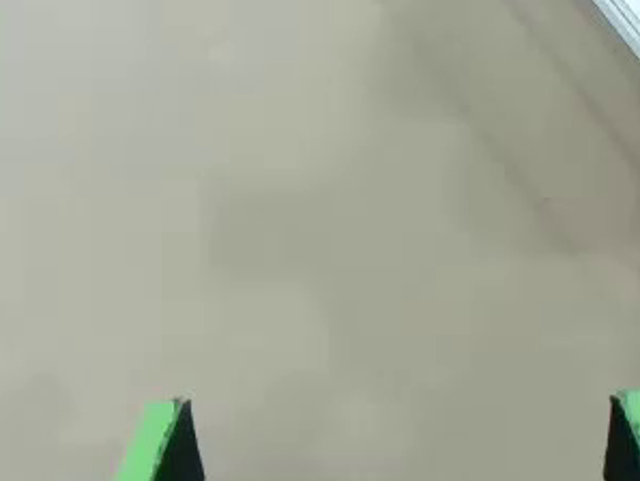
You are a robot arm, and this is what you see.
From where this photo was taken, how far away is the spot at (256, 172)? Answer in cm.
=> roughly 27.8cm
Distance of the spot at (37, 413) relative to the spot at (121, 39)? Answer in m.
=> roughly 0.152m
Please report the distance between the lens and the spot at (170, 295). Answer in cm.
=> roughly 28.2cm
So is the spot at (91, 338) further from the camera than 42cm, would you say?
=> no
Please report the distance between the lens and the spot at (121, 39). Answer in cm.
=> roughly 29.6cm
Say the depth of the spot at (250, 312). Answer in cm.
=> roughly 27.4cm
